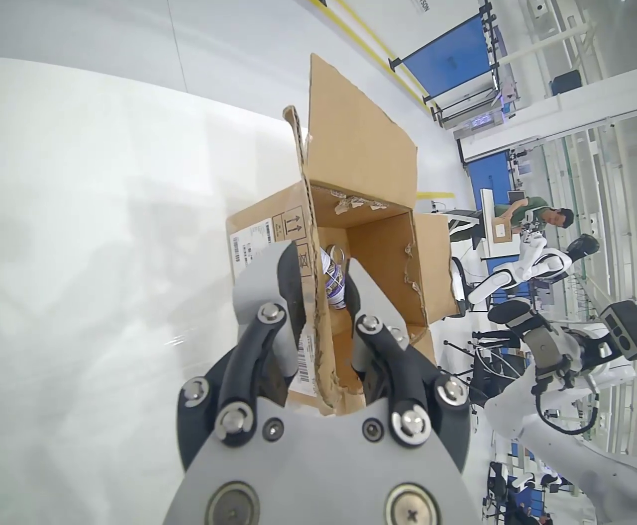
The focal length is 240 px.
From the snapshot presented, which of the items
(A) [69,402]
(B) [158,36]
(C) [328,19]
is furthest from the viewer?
(C) [328,19]

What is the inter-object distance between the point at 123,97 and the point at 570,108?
6.080 metres

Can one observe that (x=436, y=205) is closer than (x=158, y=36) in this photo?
No

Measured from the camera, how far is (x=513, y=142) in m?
4.504

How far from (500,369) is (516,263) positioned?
1649 millimetres

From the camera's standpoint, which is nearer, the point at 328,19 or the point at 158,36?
the point at 158,36

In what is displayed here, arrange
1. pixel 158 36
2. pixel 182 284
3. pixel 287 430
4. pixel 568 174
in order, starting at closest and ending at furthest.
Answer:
1. pixel 287 430
2. pixel 182 284
3. pixel 158 36
4. pixel 568 174

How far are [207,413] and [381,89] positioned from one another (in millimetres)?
3299

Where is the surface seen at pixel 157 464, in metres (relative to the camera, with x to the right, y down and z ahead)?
(-0.177, 0.213, 0.234)

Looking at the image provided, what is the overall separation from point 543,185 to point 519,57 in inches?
103.48

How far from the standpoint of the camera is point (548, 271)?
2071mm

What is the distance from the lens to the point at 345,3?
6.440 feet

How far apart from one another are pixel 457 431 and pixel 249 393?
2.21 inches

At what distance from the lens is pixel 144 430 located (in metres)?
0.233

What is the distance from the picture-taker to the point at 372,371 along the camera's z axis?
0.083 m

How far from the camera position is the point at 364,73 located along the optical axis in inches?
90.68

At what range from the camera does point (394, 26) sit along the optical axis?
7.516 feet

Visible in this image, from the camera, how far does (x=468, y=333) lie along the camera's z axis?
381.0 centimetres

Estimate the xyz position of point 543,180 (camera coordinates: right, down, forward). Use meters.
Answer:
(4.770, -1.792, 4.896)

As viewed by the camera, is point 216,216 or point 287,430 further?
point 216,216

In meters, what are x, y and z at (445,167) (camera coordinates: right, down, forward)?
(2.204, -1.727, 4.258)

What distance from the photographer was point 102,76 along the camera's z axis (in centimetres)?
24.1

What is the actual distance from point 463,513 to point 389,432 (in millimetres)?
20
